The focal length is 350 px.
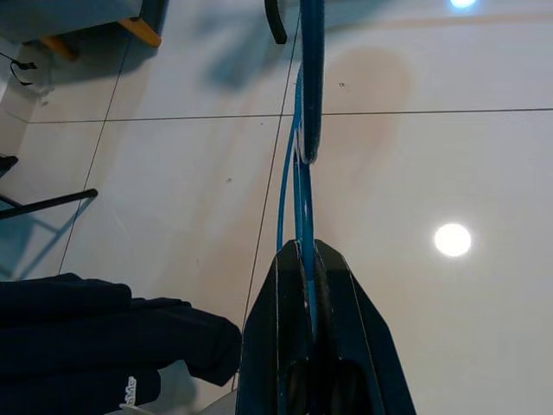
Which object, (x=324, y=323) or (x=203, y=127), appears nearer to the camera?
(x=324, y=323)

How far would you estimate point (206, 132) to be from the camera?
92.8cm

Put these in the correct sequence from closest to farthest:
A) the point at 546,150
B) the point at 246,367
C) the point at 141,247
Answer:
1. the point at 246,367
2. the point at 546,150
3. the point at 141,247

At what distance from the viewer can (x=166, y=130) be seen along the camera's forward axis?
97.9 centimetres

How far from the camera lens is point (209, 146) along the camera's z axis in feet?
2.991

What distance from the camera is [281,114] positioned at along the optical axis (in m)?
0.864

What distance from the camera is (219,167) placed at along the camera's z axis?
2.904 feet

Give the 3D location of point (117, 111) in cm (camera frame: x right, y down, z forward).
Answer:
(-48.5, -28.0, 107.4)

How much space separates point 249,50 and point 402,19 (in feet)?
1.297

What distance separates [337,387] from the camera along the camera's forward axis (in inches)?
2.64

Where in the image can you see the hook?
[308,79]

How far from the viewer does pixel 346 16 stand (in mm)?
879

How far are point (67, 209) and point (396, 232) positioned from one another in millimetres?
924

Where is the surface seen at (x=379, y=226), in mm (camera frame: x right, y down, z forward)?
(220, 49, 723)

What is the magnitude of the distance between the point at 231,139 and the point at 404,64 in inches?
17.86

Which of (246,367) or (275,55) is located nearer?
(246,367)

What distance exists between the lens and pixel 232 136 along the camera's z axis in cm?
89.6

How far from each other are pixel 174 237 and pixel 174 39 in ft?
2.037
